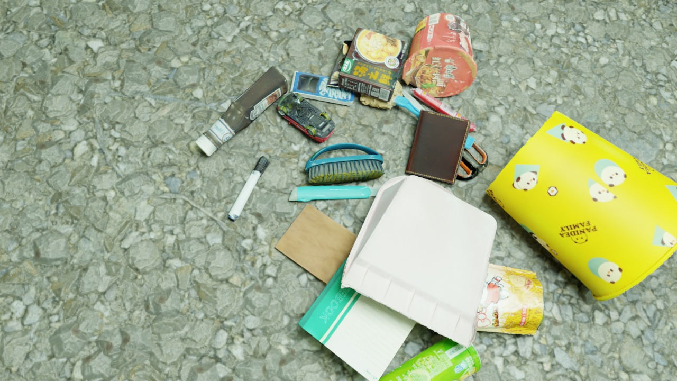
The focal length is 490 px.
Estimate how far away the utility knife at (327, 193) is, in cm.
87.9
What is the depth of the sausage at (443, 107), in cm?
95.3
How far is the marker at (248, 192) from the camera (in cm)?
86.1
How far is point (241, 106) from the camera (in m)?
0.854
